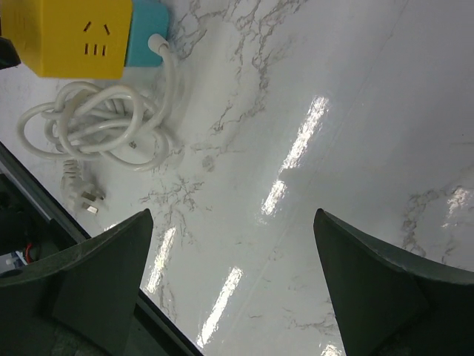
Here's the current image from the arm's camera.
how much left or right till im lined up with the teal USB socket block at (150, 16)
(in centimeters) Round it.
With respect to the gripper tips, the lateral displacement of the teal USB socket block at (150, 16) is 6 cm to the left.
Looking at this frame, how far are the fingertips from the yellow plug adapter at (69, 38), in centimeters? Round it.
Measured at the fingertips, my distance to the yellow plug adapter at (69, 38) is 16 cm.
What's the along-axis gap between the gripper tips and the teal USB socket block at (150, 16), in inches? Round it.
For the fingertips to be even with the teal USB socket block at (150, 16), the arm must advance 6 in.
